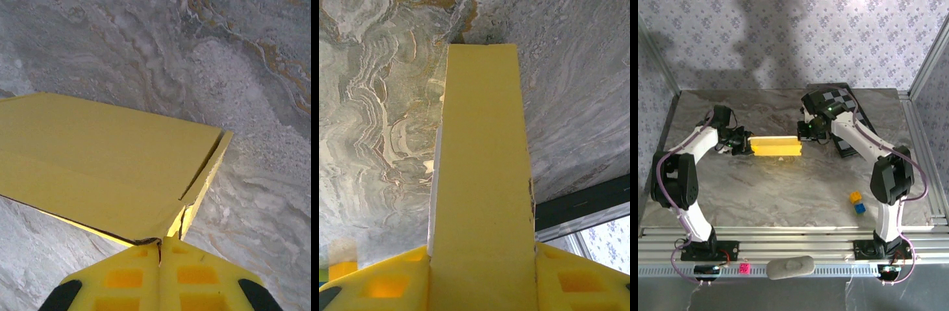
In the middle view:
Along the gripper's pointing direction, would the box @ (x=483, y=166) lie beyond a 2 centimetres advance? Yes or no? No.
